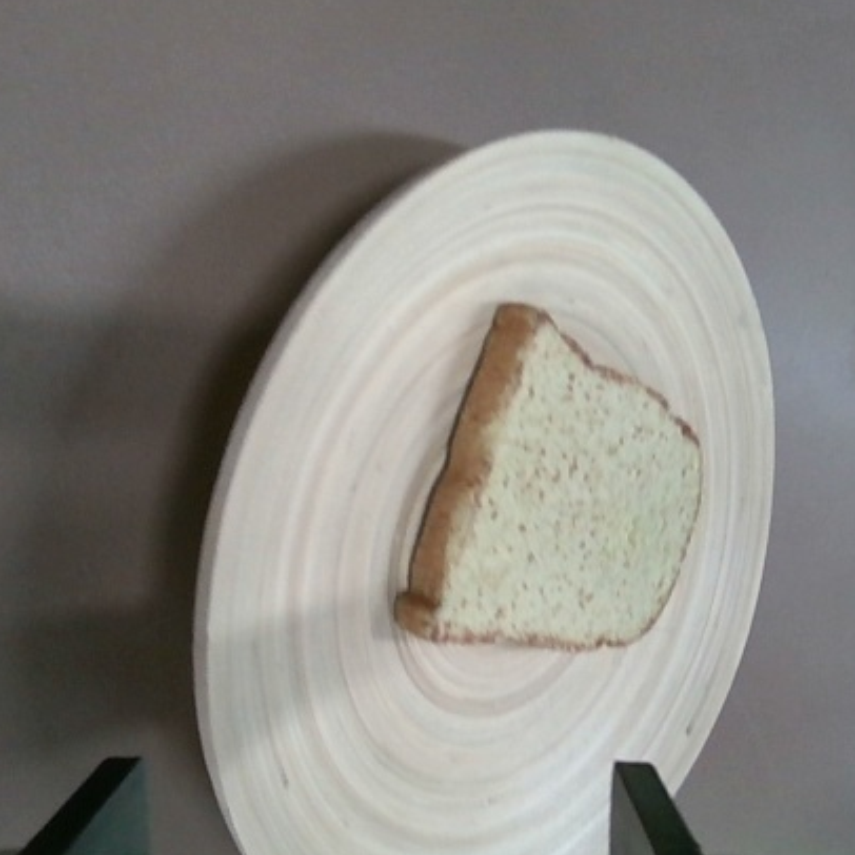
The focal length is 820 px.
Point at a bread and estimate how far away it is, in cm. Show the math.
Position in the image: (561, 510)
Edges: (517, 642), (610, 369)
Apparent size = sqrt((610 - 517)**2 + (642 - 369)**2) = 288 px
Physical size ~ 10.8 cm
Distance = focal length * physical size / apparent size = 820 * 10.8 / 288 = 30.8 cm
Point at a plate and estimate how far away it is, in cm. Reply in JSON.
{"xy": [411, 788], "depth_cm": 29.5}
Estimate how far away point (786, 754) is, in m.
0.610
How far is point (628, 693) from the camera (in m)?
0.382
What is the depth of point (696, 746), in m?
0.402
